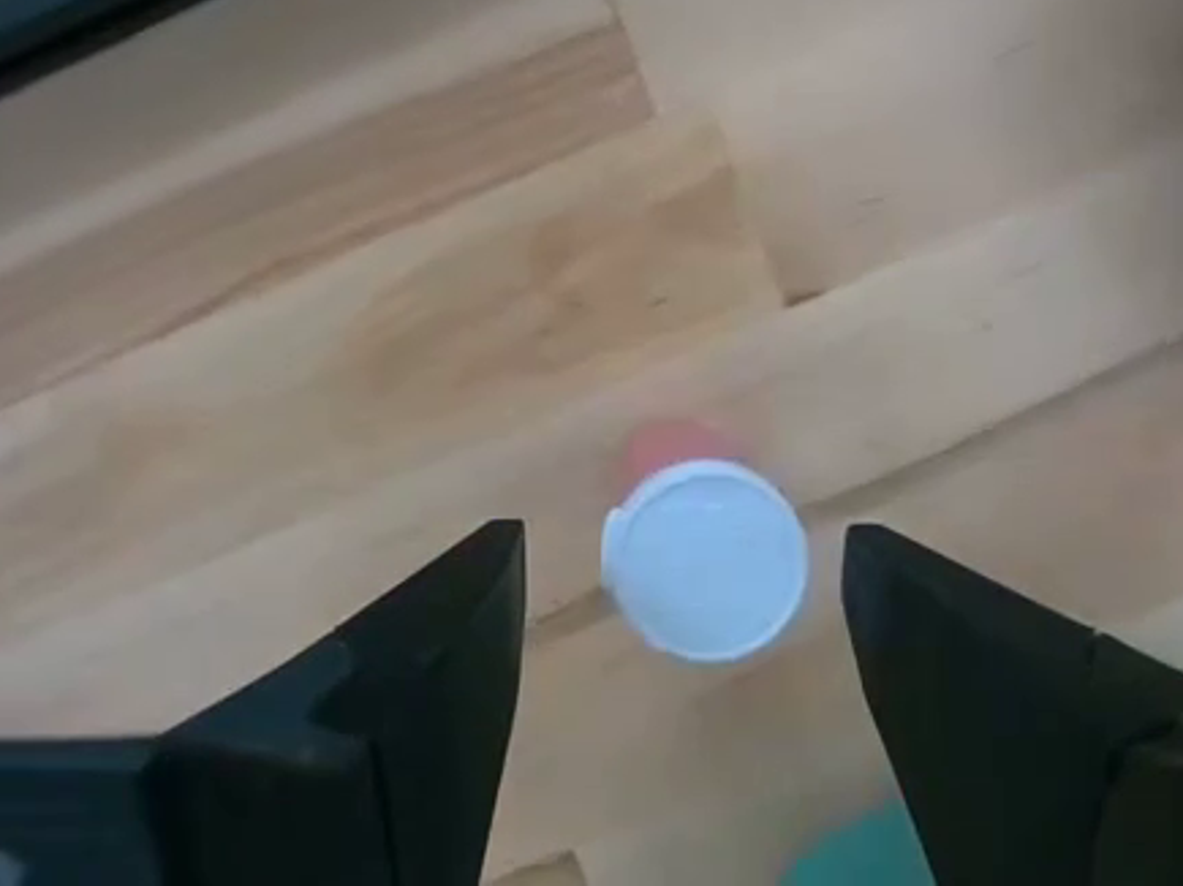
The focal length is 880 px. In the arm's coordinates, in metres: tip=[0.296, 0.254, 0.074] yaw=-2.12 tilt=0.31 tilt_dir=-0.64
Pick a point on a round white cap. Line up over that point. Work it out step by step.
Round white cap: pixel (700, 536)
Going straight down, the gripper lands at: (687, 553)
Offset right in the picture ≈ 0.002 m
Offset up in the picture ≈ 0.002 m
Picture right, in the arm's axes = (cos(yaw), sin(yaw)) = (cos(-2.12), sin(-2.12)) = (-0.522, -0.853)
Picture up, in the arm's axes = (-sin(yaw), cos(yaw)) = (0.853, -0.522)
Move = offset right × picture right + offset up × picture up = 0.002 × (-0.522, -0.853) + 0.002 × (0.853, -0.522) = (0.001, -0.003) m
Goal = tip + move = (0.296, 0.254) + (0.001, -0.003) = (0.297, 0.251) m
Distance to move = √(0.001² + (-0.003)²) = 0.003 m
Lined up before the move (within 0.02 m)? 0.003 < 0.02, so yes
